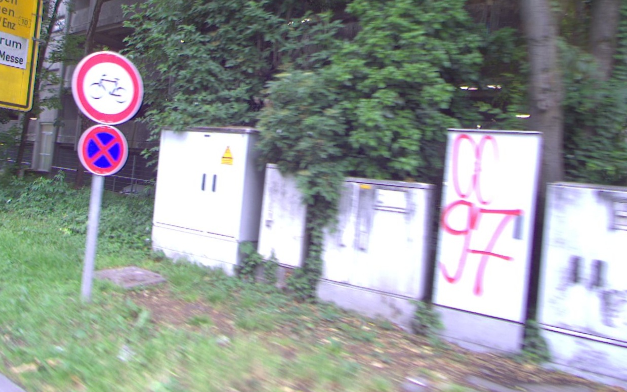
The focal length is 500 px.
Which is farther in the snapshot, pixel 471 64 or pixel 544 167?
pixel 471 64

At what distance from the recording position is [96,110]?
4.02 metres

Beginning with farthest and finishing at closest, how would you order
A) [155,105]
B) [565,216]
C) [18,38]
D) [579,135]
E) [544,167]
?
[18,38] → [155,105] → [579,135] → [544,167] → [565,216]

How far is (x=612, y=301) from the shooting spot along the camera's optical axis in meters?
4.32

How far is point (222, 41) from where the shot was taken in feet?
22.5

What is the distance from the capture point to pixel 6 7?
9.64m

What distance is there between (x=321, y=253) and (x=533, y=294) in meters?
2.23

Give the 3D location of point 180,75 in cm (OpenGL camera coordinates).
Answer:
(-195, 171, -717)

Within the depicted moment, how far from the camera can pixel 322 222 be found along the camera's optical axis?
18.0 ft

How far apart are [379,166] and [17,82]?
8558 mm

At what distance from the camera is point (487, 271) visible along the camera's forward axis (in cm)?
477

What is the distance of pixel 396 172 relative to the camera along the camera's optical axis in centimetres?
561

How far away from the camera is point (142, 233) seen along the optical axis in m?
7.59

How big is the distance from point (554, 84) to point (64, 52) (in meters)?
21.6

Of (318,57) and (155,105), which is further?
(155,105)

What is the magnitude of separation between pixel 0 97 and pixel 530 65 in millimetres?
9798

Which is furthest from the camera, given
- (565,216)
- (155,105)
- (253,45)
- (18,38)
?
(18,38)

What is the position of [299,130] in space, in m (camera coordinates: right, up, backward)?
(-0.16, 0.71, -5.59)

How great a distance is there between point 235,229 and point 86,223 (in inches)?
113

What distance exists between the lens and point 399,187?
5.12 meters

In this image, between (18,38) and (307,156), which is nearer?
(307,156)

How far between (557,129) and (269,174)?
9.99ft

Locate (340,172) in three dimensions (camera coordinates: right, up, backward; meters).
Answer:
(0.28, 0.24, -5.32)
